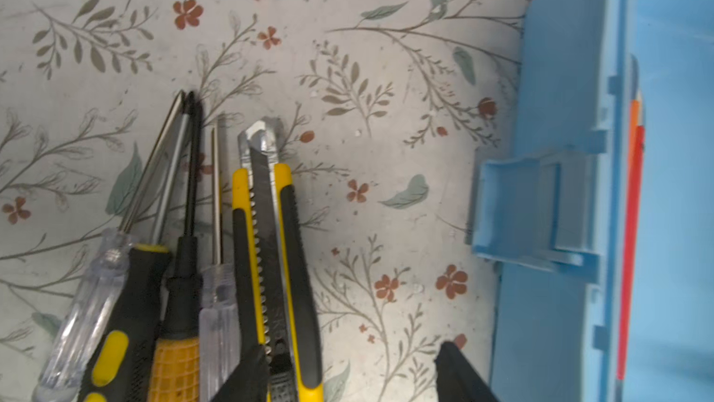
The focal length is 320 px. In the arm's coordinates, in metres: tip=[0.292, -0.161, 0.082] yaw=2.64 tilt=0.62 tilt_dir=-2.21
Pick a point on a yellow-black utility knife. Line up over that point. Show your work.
Yellow-black utility knife: pixel (275, 263)
Where the gripper would land: (334, 306)
Gap right in the image ≈ -0.028 m
Gap up in the image ≈ 0.022 m
Image right, in the arm's axes = (cos(yaw), sin(yaw)) = (cos(2.64), sin(2.64)) = (-0.877, 0.481)
Image up, in the arm's axes = (-sin(yaw), cos(yaw)) = (-0.481, -0.877)
Move = gap right * image right + gap up * image up = -0.028 * (-0.877, 0.481) + 0.022 * (-0.481, -0.877) = (0.014, -0.033) m
New position = tip + move = (0.292, -0.161) + (0.014, -0.033) = (0.306, -0.194) m
Distance to move = sqrt(0.014^2 + (-0.033)^2) = 0.036 m
Already lined up (within 0.02 m)? 0.036 >= 0.02, so no
